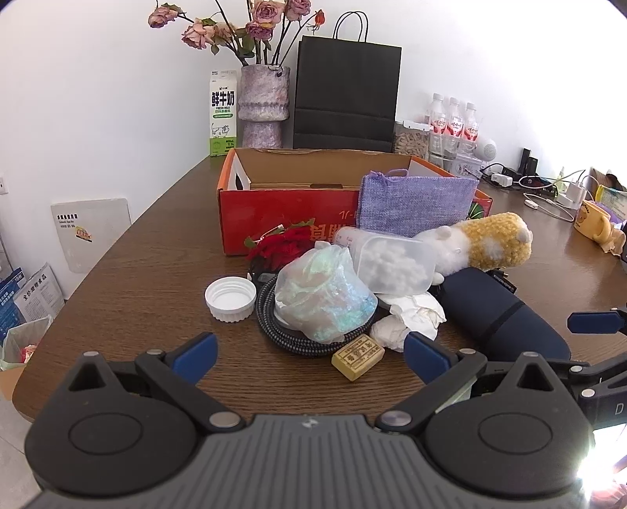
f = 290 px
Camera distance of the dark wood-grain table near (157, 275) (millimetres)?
It's roughly 263 millimetres from the lens.
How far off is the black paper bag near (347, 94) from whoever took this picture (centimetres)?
Around 63.8 centimetres.
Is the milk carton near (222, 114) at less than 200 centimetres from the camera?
Yep.
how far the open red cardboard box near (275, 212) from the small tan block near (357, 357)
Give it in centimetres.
About 15.9 centimetres apart.
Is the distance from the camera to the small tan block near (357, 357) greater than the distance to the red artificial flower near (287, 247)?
Nope.
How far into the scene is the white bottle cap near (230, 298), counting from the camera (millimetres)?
I'd say 224 millimetres.
